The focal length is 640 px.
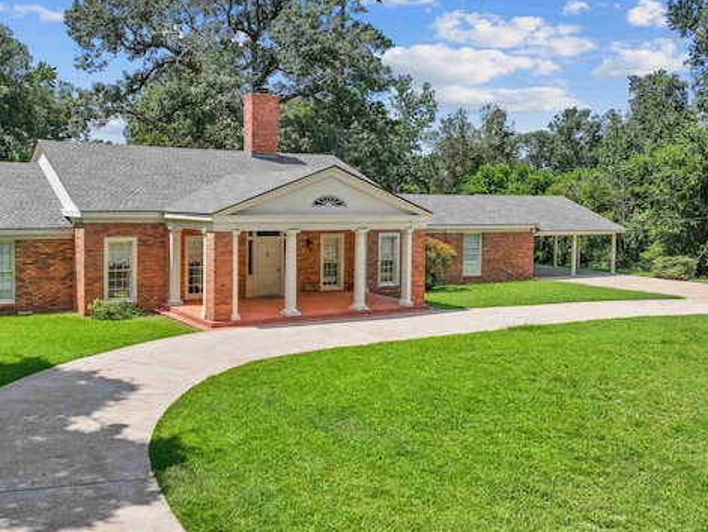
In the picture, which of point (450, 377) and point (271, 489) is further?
point (450, 377)

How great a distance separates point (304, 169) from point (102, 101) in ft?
57.2

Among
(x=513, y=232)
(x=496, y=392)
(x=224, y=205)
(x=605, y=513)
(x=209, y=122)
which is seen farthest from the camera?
(x=209, y=122)

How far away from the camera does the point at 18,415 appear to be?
8.22m

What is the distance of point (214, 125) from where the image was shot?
32.4 meters

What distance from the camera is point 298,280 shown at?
20.7 m

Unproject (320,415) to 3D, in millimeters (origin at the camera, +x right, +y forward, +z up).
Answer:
(-455, 8659, -2019)

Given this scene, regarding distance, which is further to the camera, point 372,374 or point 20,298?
point 20,298

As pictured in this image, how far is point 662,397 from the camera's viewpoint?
33.3 feet

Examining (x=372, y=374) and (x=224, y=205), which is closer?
(x=372, y=374)

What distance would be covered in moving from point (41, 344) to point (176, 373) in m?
3.79

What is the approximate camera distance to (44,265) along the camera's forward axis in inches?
666

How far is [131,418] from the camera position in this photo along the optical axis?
8.33 m

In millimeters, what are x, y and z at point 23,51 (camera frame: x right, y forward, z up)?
(-20757, 39135, 13451)

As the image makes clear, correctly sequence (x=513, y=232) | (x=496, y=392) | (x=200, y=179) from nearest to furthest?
1. (x=496, y=392)
2. (x=200, y=179)
3. (x=513, y=232)

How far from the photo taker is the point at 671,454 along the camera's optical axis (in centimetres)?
776

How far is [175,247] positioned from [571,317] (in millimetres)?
11009

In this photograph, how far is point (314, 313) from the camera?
668 inches

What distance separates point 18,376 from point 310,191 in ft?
28.3

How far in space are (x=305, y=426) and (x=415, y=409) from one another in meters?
1.70

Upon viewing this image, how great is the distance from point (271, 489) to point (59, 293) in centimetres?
1314

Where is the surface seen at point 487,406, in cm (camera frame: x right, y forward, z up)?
(189, 928, -200)

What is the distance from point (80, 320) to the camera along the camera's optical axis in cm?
1566
